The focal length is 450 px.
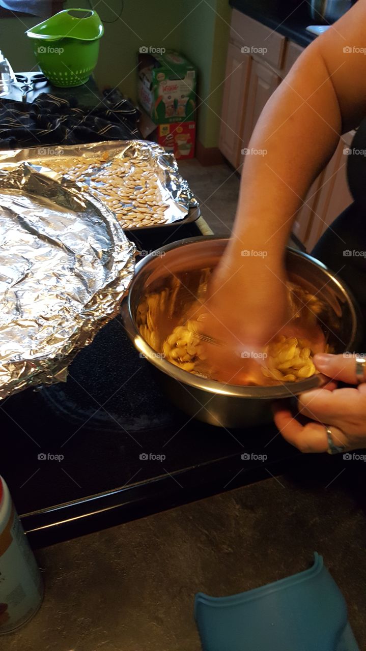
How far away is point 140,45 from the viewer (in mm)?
2512

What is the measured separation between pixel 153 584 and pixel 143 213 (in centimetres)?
74

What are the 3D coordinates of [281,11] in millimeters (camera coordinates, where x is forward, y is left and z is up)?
(1958, -423, 1353)

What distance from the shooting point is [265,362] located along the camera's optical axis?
0.62 m

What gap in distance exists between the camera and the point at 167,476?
0.57 metres

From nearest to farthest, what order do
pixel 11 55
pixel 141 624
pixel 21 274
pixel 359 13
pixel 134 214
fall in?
pixel 141 624
pixel 359 13
pixel 21 274
pixel 134 214
pixel 11 55

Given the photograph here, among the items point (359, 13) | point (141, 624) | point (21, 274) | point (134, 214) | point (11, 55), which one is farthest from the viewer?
point (11, 55)

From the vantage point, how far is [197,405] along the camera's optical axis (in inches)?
21.3

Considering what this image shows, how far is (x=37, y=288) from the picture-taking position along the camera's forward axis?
67 centimetres

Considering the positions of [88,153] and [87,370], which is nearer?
[87,370]

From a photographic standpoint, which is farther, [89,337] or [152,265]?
[152,265]

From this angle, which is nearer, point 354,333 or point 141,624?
point 141,624

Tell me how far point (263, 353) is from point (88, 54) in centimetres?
127

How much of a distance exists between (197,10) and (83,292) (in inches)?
89.8

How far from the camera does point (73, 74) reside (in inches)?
57.2

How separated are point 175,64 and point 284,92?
6.73 ft

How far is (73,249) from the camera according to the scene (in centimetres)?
74

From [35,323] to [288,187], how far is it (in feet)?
1.25

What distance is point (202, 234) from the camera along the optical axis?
98 centimetres

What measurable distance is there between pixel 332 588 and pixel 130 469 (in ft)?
0.86

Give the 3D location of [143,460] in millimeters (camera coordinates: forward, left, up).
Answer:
(589, 51, -175)

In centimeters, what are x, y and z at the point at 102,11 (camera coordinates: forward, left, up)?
(234, 42, 161)

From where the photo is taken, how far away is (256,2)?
202cm
